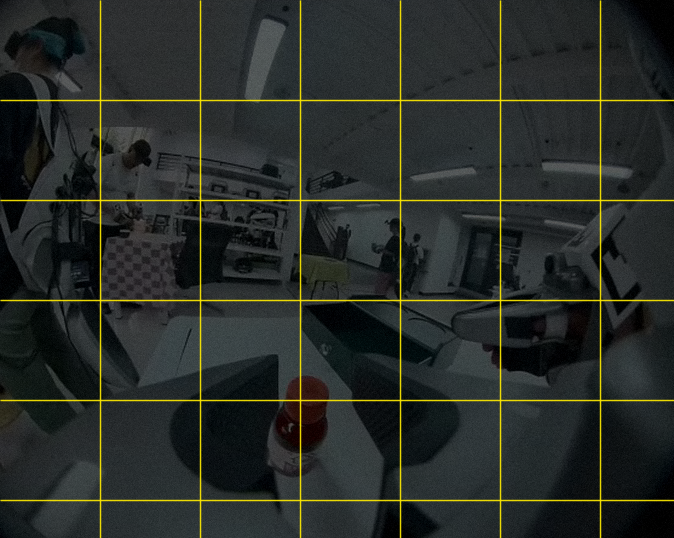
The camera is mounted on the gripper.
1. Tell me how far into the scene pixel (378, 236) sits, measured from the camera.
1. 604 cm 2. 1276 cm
1
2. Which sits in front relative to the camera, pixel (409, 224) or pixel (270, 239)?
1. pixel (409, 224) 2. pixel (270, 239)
2
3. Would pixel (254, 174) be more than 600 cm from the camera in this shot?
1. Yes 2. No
2
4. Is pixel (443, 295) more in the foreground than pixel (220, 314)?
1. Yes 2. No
2
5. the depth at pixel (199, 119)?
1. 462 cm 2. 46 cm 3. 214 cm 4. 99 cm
3
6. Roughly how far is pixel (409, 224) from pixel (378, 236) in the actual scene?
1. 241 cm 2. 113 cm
2
